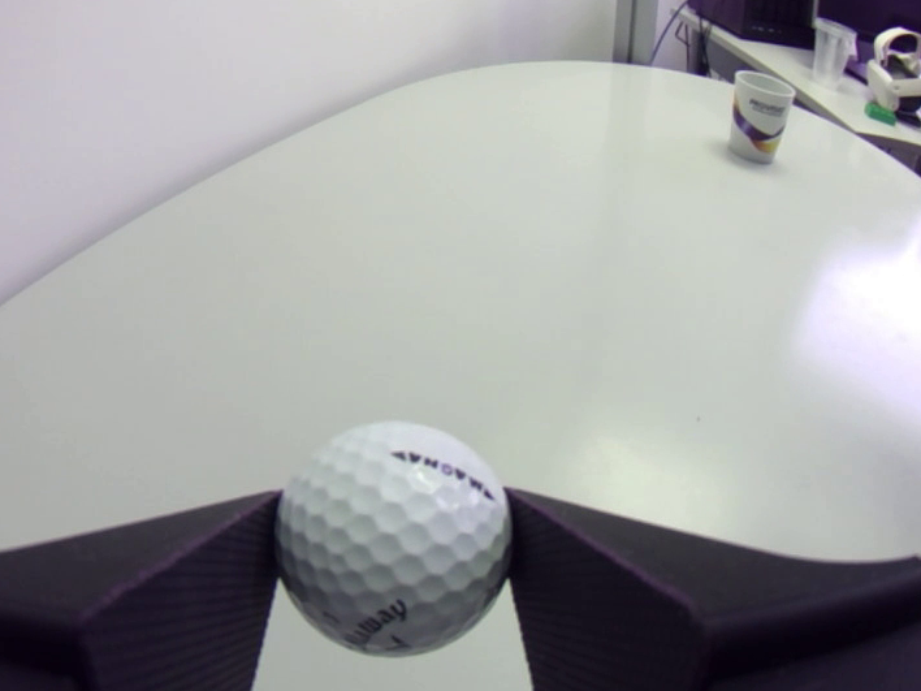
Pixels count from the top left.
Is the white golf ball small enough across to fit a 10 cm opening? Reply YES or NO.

YES

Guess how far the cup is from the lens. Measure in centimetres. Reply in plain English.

The camera's distance to the cup comes out to 56.8 cm.

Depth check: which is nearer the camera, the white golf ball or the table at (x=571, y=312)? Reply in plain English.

When the white golf ball and the table are compared by distance to the camera, the closer is the white golf ball.

